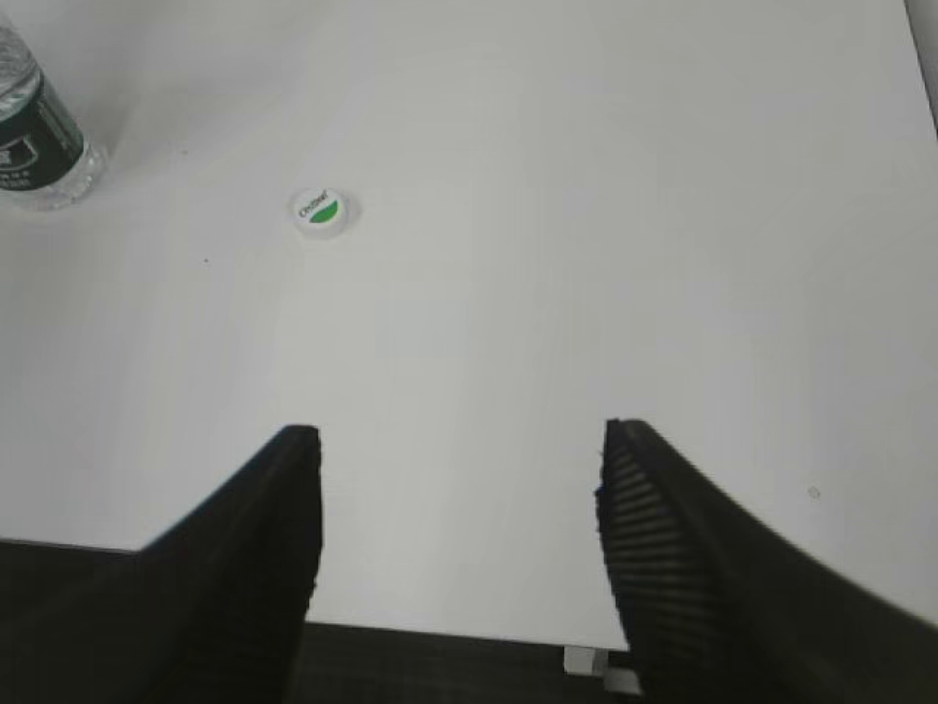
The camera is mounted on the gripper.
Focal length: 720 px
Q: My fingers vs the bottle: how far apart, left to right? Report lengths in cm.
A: Left by 22.1cm.
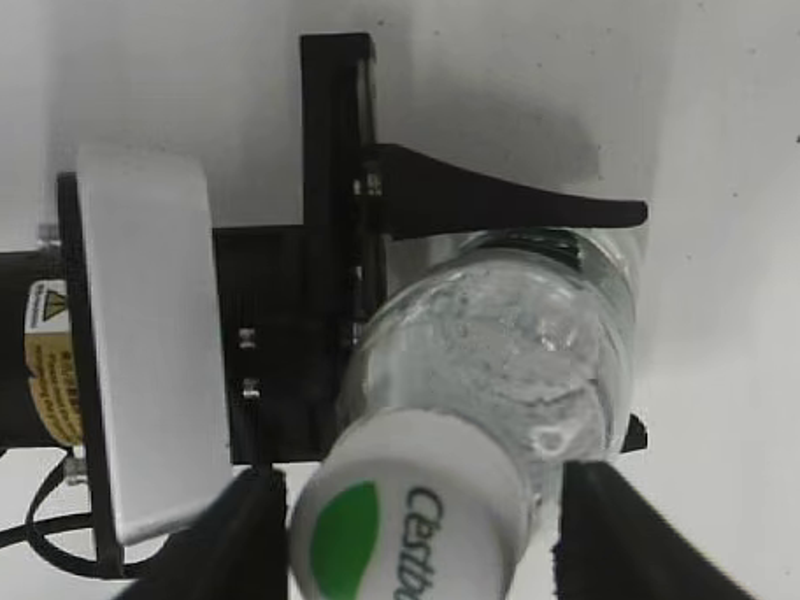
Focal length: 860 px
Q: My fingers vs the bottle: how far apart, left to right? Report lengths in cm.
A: Right by 1.2cm.
